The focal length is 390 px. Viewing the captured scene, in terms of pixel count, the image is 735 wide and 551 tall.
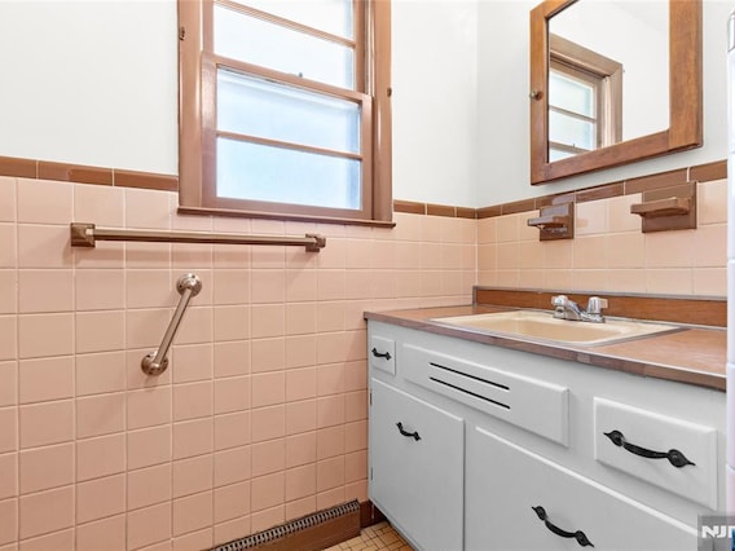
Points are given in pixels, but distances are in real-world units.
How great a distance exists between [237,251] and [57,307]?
48cm

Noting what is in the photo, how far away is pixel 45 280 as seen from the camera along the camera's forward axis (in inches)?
39.5

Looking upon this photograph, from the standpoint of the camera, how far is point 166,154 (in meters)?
1.15

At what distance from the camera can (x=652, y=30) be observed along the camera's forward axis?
1.15 m

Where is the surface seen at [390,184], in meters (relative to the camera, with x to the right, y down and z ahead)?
(0.09, -0.35, 1.52)

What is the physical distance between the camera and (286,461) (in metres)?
1.32

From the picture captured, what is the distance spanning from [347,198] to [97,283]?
0.85 metres

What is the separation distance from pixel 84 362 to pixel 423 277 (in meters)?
1.15

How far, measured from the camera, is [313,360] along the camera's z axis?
137cm

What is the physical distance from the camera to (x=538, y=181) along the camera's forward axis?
1468 mm

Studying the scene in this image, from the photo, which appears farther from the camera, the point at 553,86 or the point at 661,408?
the point at 553,86

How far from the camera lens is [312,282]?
136 centimetres

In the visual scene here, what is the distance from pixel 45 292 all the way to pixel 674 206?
166cm

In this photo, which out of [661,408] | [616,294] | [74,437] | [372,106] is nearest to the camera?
[661,408]

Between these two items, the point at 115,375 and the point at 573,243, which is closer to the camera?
the point at 115,375

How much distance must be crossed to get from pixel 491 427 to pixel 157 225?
1055mm

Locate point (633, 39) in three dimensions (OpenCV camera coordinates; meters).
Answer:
(0.81, -0.72, 1.20)

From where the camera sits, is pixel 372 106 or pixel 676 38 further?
pixel 372 106

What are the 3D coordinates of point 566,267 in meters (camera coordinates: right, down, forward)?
(0.70, -0.03, 1.39)

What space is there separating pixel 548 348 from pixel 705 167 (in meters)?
0.73

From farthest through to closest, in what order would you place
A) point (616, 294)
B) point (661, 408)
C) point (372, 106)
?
point (372, 106) > point (616, 294) > point (661, 408)

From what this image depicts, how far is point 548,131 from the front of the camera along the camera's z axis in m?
1.44

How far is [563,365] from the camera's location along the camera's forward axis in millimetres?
786
